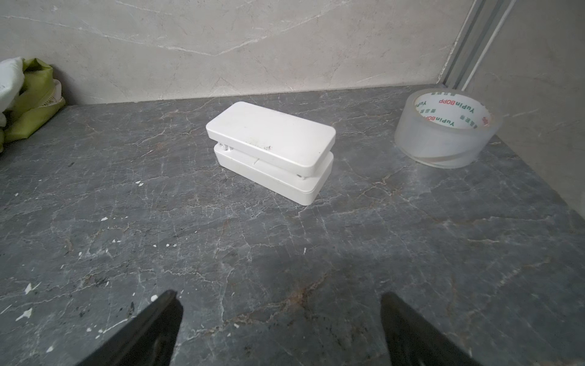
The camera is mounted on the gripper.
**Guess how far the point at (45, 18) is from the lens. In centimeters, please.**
35.5 centimeters.

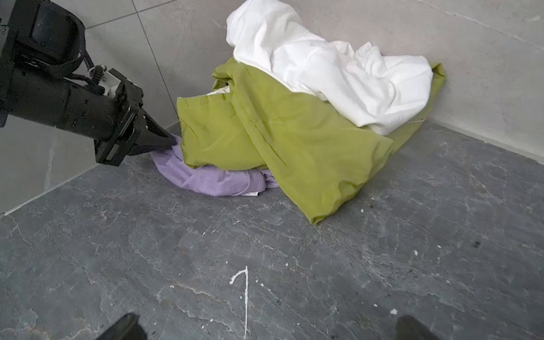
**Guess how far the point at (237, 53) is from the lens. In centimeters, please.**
41.0 centimeters.

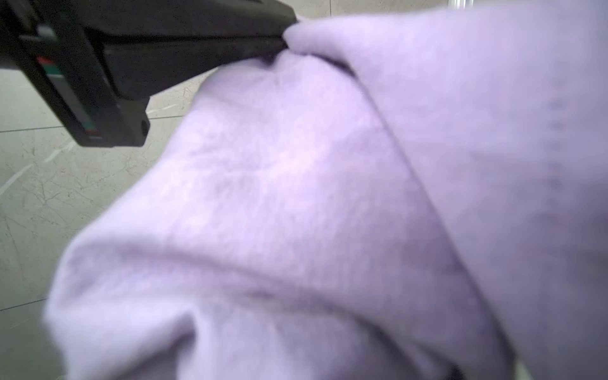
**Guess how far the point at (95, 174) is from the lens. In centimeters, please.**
33.9 centimeters.

